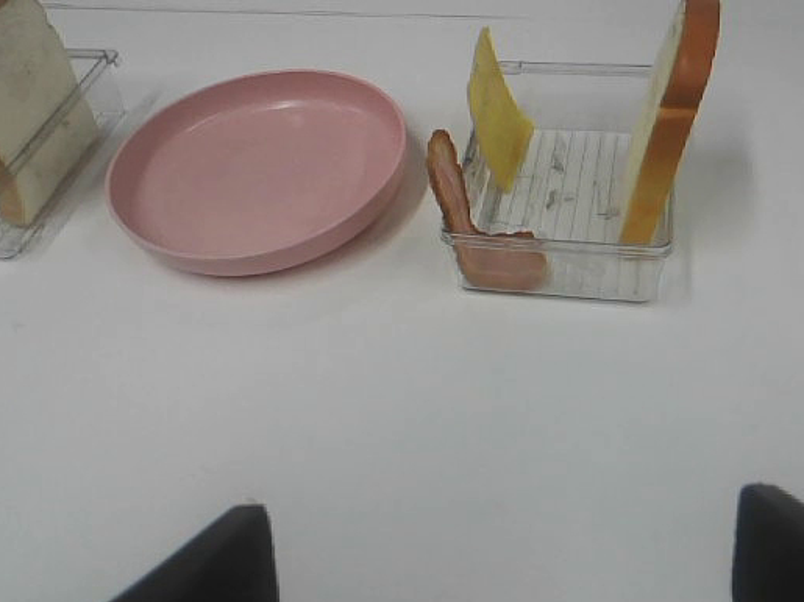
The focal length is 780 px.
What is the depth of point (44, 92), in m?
0.546
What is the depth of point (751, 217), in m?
0.510
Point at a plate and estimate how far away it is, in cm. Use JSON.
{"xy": [264, 170], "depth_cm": 56.4}
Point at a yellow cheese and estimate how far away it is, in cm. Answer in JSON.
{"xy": [503, 128], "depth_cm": 54.2}
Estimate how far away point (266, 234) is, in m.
0.521
